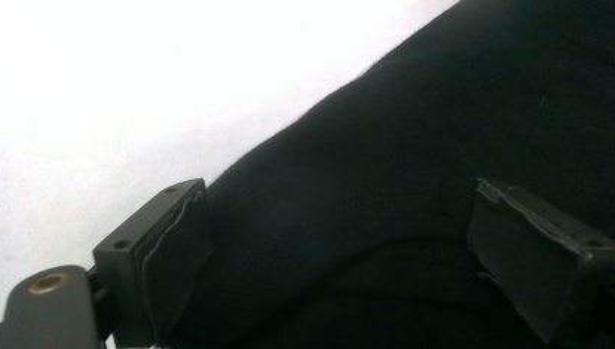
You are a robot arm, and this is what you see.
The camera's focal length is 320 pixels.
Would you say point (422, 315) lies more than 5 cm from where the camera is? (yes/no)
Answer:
yes
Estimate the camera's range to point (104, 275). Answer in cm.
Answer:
~6.2 cm
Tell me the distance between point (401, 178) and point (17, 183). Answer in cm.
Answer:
~14.1 cm
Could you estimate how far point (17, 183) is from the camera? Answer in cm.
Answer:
~12.1 cm
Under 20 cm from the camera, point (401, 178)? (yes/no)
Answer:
yes
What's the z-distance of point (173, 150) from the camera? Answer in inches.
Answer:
~5.1 in
